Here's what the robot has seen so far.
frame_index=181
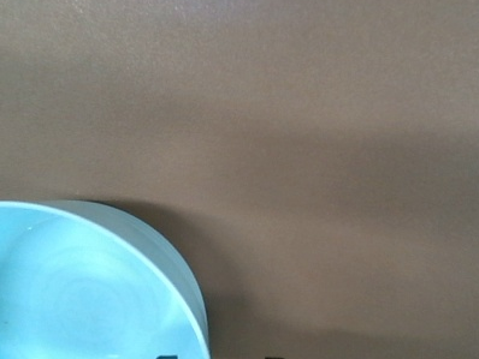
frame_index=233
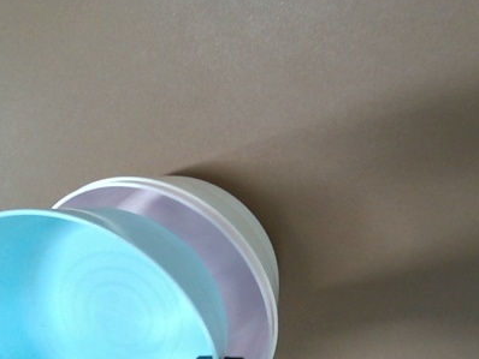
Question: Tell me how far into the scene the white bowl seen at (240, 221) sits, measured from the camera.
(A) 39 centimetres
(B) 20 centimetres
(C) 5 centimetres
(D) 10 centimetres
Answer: (B) 20 centimetres

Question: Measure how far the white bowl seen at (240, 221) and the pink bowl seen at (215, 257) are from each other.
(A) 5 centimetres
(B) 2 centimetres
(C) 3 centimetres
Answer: (B) 2 centimetres

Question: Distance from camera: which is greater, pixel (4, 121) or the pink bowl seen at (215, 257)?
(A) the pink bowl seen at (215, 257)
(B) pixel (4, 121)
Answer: (B) pixel (4, 121)

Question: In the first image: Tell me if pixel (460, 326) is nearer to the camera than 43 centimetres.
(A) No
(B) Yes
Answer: (B) Yes

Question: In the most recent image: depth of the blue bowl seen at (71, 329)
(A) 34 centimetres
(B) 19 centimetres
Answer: (B) 19 centimetres

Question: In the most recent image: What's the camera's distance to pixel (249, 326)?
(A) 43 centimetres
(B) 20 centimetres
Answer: (B) 20 centimetres

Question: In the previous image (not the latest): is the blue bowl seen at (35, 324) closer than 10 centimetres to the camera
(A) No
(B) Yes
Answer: (A) No

